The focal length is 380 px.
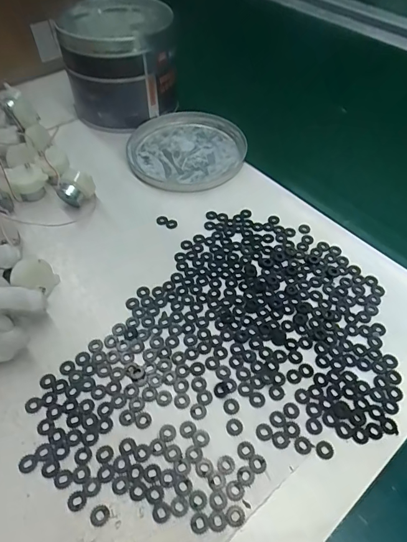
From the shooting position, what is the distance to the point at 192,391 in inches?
10.41

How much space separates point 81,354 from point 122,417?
2.26 inches

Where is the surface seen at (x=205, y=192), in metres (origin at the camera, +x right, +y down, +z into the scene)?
(0.002, -0.079, 0.390)

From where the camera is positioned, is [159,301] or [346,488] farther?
[159,301]

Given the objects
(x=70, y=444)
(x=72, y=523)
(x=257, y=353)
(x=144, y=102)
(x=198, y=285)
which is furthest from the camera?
(x=144, y=102)

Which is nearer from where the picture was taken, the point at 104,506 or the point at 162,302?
the point at 104,506

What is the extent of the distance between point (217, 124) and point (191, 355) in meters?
0.30

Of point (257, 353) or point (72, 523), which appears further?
point (257, 353)

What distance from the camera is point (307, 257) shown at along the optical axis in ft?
1.11

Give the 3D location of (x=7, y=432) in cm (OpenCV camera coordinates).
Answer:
(-12.6, 10.4, 24.7)

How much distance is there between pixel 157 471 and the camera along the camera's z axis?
234mm

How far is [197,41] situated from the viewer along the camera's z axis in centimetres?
45.0

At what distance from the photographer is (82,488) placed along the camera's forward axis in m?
0.23

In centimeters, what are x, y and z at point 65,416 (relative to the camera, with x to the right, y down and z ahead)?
(-9.2, 9.7, 25.4)

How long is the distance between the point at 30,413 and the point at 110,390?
0.173ft

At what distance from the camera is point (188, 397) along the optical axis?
262 millimetres

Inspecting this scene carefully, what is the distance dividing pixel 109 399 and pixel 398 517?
18.9cm

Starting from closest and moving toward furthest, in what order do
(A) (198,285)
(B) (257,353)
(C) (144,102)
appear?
(B) (257,353) → (A) (198,285) → (C) (144,102)

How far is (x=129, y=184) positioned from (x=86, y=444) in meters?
0.25

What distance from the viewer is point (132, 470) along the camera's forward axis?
0.23m

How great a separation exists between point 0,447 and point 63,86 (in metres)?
0.42

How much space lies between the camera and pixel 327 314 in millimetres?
302

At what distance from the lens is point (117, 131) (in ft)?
1.48
